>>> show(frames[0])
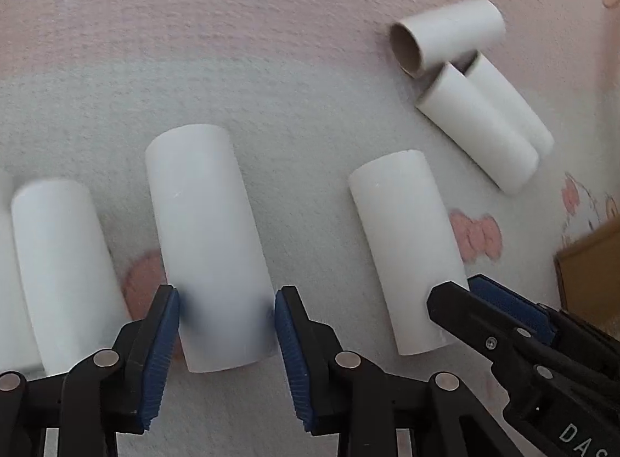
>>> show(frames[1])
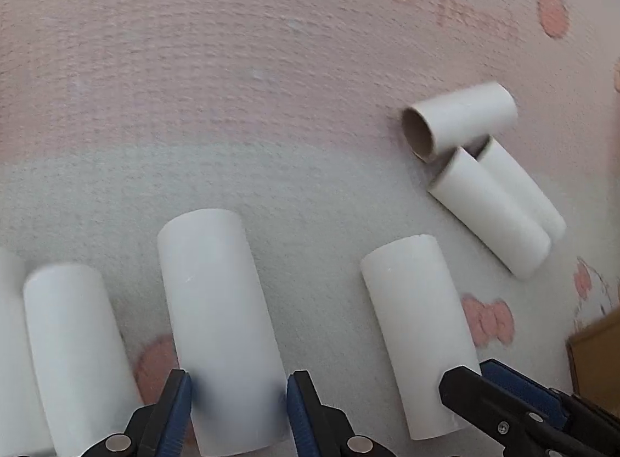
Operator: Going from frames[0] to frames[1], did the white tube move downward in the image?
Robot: yes
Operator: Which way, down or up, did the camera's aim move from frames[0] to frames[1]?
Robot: up
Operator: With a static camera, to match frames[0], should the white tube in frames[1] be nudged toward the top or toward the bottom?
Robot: toward the top
